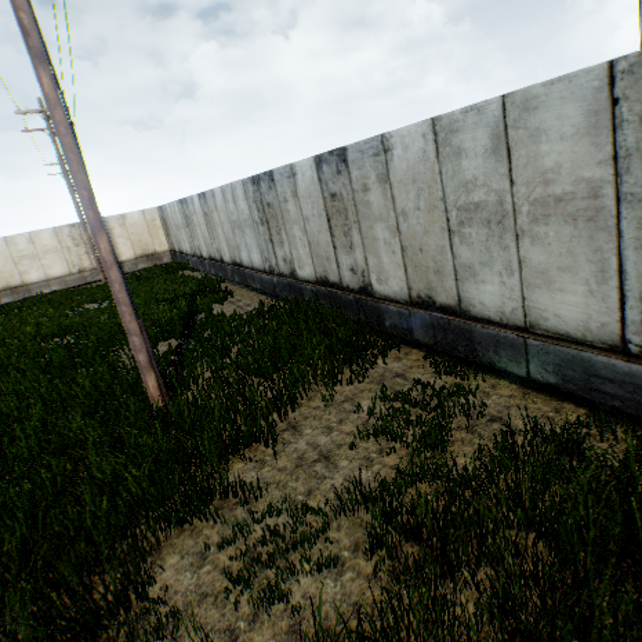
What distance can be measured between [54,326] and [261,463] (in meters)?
12.5

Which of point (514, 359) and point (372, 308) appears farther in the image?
point (372, 308)

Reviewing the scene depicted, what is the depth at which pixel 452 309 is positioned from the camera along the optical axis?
269 inches

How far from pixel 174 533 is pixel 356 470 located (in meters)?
2.06

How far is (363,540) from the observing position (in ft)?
14.0

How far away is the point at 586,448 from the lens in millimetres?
4275

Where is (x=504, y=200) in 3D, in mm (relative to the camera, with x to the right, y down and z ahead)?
(2291, -1501, 5258)

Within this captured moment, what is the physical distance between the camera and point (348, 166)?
317 inches

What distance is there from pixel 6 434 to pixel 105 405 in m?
1.46

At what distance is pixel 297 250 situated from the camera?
11.4 metres

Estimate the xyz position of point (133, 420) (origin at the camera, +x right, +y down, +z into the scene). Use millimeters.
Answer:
(-2864, 1504, 7150)

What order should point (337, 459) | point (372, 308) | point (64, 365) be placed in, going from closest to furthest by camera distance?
1. point (337, 459)
2. point (372, 308)
3. point (64, 365)

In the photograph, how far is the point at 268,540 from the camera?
4.57m

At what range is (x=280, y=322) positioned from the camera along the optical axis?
402 inches

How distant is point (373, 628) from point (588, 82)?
16.4 ft

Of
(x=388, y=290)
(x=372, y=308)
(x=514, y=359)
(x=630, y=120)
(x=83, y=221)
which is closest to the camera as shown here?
(x=630, y=120)

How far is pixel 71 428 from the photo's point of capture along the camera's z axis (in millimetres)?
7357

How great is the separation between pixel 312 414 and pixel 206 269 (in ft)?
53.8

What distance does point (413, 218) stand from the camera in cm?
691

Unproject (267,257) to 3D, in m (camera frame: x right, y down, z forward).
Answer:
(-1.61, -1.99, 13.60)

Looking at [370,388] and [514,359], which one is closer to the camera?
[514,359]

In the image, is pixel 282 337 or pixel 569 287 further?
pixel 282 337

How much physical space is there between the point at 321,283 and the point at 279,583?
753cm
